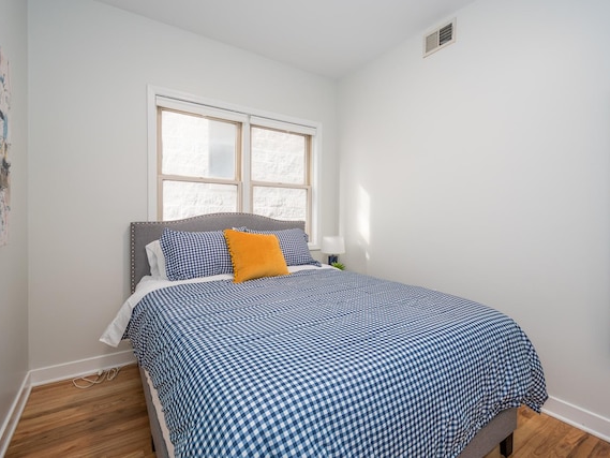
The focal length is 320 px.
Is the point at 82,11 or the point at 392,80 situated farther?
the point at 392,80

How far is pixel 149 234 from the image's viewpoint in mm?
2511

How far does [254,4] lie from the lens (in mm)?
2375

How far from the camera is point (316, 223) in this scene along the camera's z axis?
140 inches

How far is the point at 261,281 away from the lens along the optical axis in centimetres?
215

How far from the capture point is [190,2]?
237 centimetres

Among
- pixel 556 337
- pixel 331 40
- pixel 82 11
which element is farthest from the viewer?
pixel 331 40

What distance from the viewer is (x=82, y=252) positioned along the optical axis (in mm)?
2382

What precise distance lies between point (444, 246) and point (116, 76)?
2.88 metres

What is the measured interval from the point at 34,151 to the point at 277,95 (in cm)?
203

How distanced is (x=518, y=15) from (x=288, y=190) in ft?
7.72

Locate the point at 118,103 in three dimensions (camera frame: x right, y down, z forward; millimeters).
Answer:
(-1424, -960, 2472)

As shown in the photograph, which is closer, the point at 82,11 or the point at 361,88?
the point at 82,11

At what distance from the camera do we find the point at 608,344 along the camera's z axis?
5.49 feet

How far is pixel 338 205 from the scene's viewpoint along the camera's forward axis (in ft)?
12.1

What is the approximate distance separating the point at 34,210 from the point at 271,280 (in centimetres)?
168

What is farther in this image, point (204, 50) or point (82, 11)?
point (204, 50)

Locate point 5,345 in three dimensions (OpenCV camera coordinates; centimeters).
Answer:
(-158, 62, 173)

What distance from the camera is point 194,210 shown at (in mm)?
2904

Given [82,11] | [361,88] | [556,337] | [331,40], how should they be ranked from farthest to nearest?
[361,88]
[331,40]
[82,11]
[556,337]

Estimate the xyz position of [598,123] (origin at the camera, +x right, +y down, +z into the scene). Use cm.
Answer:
(162, -58, 169)

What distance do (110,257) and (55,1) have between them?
1825 millimetres

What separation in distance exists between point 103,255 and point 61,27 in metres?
1.63
